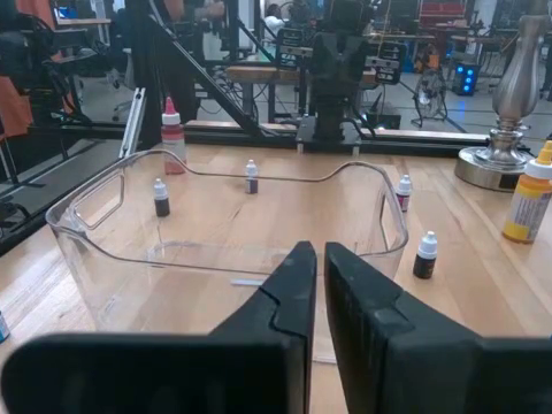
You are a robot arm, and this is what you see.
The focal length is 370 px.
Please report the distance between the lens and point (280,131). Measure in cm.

77.2cm.

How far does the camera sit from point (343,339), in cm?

8.6cm.

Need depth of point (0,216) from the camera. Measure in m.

0.417m.

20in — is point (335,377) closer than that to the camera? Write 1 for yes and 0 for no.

1

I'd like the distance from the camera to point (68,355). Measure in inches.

1.4in.

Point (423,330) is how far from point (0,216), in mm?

488mm.

